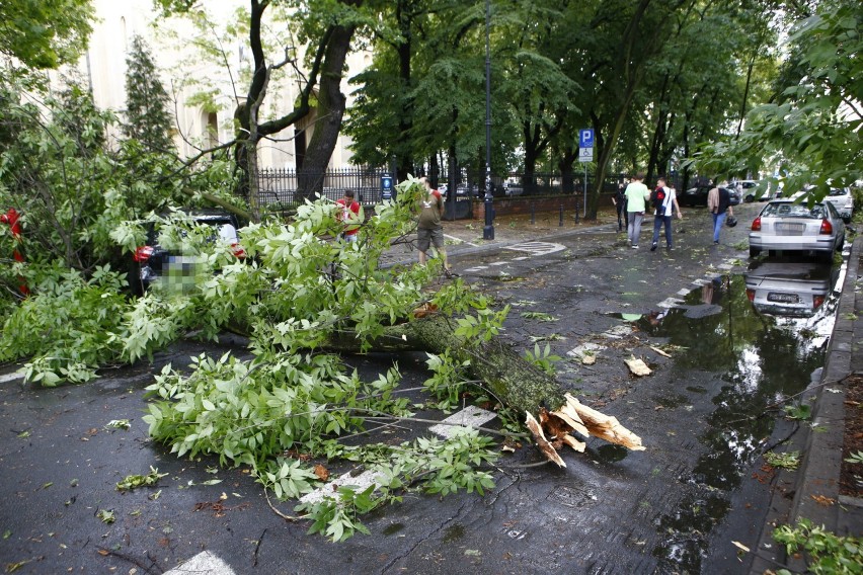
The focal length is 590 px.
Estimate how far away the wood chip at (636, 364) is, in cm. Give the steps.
Edges: (632, 354), (649, 375)
True span ≈ 29.9 cm
Span in pixels = √((649 - 632)² + (375 - 354)²) = 27 px
Depth = focal length × true span / span in pixels = 590 × 29.9 / 27 = 653.4 cm
